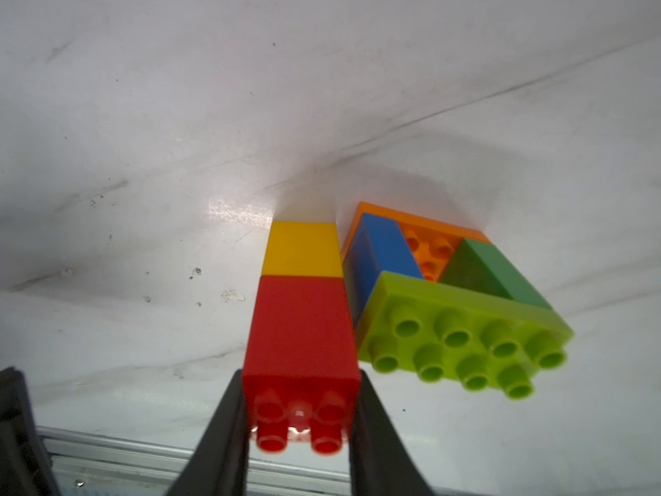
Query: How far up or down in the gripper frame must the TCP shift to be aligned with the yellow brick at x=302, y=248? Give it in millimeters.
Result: 26 mm up.
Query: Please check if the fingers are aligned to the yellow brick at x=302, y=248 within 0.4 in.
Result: No.
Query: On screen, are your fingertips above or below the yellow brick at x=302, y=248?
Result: Below.
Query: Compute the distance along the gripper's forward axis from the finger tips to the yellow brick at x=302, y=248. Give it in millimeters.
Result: 43 mm.
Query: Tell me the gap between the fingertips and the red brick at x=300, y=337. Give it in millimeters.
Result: 24 mm.
